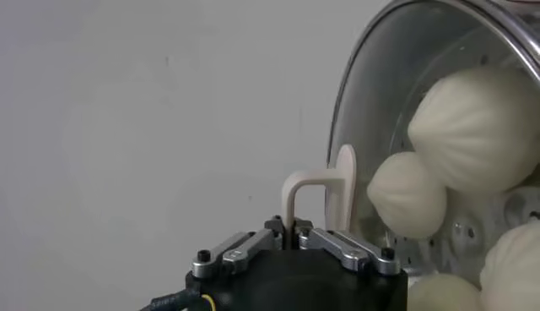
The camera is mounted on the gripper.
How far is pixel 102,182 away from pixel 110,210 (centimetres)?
5.3

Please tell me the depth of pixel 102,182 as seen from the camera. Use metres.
0.487

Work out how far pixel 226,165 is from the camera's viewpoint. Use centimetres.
47.9

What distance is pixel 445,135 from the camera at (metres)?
0.164

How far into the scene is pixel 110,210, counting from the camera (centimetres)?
49.6

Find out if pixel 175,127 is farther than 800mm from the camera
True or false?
False

